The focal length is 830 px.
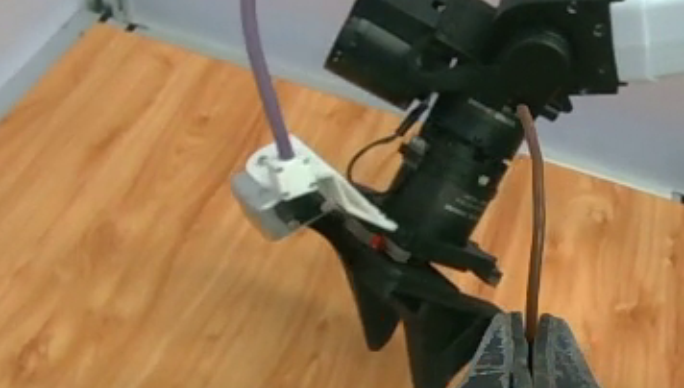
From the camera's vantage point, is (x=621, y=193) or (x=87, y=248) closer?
(x=87, y=248)

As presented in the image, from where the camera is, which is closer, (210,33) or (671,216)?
(671,216)

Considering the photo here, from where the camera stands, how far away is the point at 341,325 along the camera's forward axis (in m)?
0.69

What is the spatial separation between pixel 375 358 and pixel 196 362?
13.4 cm

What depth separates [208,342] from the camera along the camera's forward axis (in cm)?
67.5

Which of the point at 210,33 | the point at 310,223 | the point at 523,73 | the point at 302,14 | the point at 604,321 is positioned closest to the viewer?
the point at 523,73

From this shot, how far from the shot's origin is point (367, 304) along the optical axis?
0.55 metres

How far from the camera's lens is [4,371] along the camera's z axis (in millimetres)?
653

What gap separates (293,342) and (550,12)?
1.230ft

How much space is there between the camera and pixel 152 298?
70.0 centimetres

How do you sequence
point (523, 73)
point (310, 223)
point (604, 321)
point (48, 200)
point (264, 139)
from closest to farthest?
point (523, 73) → point (310, 223) → point (604, 321) → point (48, 200) → point (264, 139)

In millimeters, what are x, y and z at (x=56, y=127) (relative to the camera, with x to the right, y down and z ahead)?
(-245, -57, 818)

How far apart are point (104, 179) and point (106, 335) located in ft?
0.53

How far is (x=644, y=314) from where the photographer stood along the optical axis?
2.328ft

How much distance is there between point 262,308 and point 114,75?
11.96 inches

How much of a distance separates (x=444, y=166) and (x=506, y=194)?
34.1 cm

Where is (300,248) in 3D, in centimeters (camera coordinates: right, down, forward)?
(-3.2, 4.8, 73.9)

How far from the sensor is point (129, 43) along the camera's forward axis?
2.953 ft

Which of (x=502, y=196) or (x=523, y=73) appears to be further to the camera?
(x=502, y=196)

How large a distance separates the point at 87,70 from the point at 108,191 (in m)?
0.16

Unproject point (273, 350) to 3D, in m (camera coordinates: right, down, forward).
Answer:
(-0.050, 0.123, 0.671)

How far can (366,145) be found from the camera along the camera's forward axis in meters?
0.81

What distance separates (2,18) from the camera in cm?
83.5
